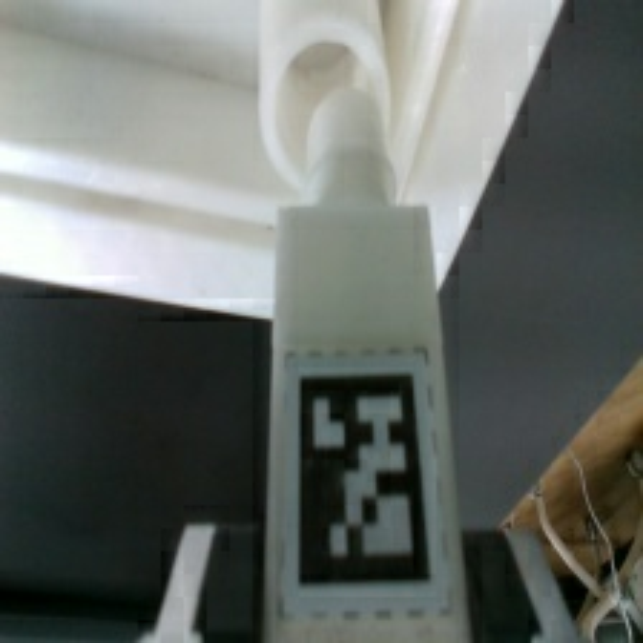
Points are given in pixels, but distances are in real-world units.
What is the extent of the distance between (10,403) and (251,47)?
17.0 centimetres

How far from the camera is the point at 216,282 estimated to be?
0.458 ft

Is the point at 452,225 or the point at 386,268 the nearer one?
the point at 386,268

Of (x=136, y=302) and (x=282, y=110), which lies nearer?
(x=282, y=110)

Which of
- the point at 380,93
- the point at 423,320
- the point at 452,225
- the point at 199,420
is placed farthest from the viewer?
the point at 199,420

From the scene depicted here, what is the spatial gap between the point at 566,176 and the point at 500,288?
4.0 centimetres

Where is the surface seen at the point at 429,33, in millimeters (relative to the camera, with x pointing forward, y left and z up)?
(105, -24, 37)

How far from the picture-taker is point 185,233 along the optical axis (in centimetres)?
12.9

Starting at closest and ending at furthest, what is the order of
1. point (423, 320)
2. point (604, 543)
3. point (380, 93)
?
1. point (423, 320)
2. point (380, 93)
3. point (604, 543)

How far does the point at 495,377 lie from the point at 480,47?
0.147 m

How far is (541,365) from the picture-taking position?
23.2 cm

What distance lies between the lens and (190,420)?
236mm

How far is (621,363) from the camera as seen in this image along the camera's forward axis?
0.236 m

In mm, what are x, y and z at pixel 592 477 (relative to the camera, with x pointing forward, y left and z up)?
(1816, -1064, -363)

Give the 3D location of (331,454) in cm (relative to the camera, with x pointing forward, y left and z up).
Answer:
(7.0, -0.1, -1.2)

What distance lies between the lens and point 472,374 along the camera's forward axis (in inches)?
9.14

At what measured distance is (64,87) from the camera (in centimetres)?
12.0

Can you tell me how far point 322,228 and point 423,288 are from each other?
1.8 cm

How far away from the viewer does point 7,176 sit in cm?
11.6

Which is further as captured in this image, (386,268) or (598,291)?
(598,291)

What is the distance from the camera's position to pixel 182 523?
298 millimetres

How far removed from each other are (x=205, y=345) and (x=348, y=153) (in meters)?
0.134

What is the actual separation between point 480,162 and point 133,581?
1.043 ft
